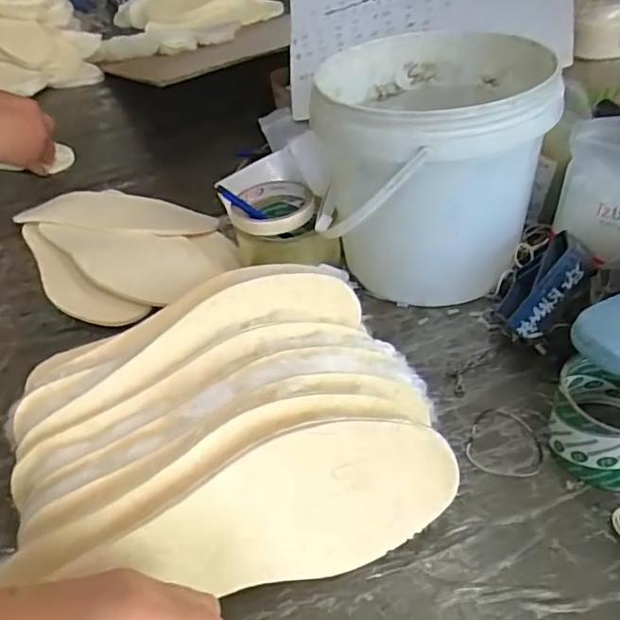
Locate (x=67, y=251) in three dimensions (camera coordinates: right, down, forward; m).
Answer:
(-0.276, -0.066, 0.661)

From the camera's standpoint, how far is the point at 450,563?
0.370m

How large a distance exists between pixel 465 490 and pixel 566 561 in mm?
75

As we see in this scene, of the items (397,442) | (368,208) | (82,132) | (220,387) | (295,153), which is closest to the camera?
(397,442)

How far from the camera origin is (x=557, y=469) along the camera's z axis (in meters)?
0.416

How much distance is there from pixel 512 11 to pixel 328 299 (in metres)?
0.414

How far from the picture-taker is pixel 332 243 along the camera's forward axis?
1.877 ft

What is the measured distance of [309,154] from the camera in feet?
2.029

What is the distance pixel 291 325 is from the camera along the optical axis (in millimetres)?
454

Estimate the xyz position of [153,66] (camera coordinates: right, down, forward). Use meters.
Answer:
(-0.299, -0.466, 1.110)

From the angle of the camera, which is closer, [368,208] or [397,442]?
[397,442]

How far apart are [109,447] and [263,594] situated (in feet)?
0.467

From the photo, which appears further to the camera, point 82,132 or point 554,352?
point 82,132

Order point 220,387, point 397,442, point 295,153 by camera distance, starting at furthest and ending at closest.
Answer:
point 295,153
point 220,387
point 397,442

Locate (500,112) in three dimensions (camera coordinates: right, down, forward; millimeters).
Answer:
(140, -145, 428)

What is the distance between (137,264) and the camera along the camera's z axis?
60.4cm

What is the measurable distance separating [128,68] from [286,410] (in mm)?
1016

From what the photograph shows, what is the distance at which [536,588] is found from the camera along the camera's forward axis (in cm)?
35.4

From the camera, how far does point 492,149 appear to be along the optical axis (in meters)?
0.438

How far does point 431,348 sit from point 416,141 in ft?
0.604

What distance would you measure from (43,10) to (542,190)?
111.8cm

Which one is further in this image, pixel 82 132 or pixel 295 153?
pixel 82 132

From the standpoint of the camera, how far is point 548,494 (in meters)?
0.402
